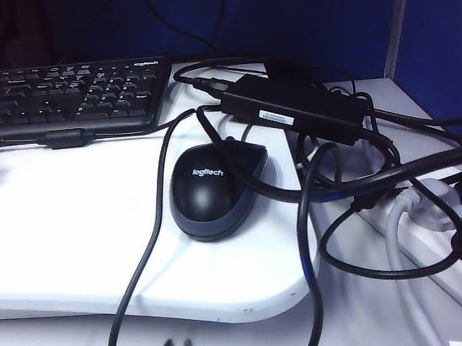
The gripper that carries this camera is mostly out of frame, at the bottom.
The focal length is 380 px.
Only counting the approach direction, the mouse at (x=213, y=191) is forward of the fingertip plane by 138 mm.
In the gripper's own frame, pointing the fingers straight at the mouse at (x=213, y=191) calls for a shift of 6 mm right and 38 mm down.
